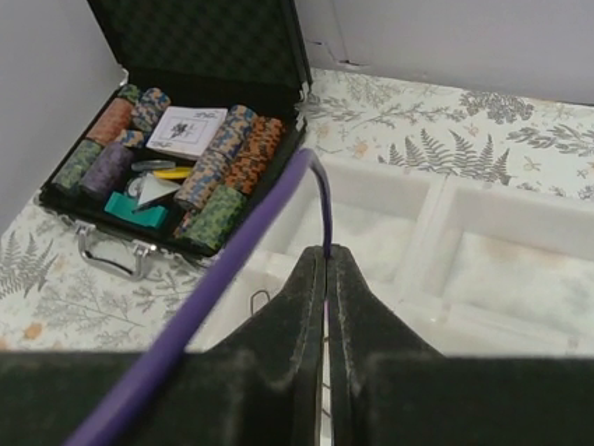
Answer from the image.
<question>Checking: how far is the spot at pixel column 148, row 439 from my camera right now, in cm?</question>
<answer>about 3.2 cm</answer>
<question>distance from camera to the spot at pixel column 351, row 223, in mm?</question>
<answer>about 562 mm</answer>
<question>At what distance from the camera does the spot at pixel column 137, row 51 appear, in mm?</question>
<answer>about 733 mm</answer>
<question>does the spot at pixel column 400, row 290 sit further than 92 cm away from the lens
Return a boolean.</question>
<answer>false</answer>
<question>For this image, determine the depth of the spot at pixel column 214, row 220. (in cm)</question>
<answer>about 57.3 cm</answer>
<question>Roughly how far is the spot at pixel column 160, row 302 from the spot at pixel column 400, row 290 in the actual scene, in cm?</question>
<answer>about 28.3 cm</answer>
